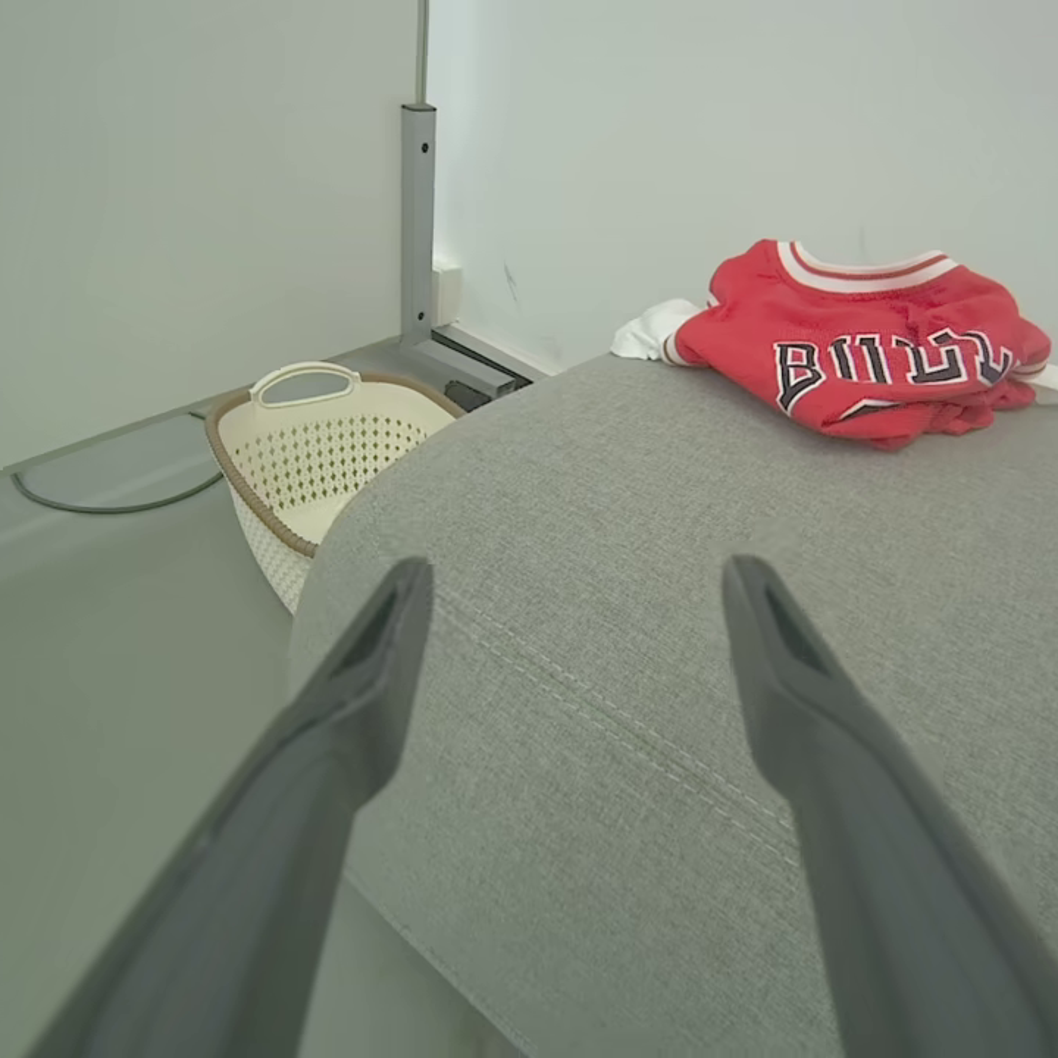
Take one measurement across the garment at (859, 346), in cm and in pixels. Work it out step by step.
True size ≈ 25.3 cm
Endpoints: (620, 330), (1048, 360)
Apparent size = √((1048 − 620)² + (360 − 330)²) = 429 px
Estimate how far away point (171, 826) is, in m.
0.51
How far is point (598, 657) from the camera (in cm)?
27.6
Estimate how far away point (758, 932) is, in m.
0.23
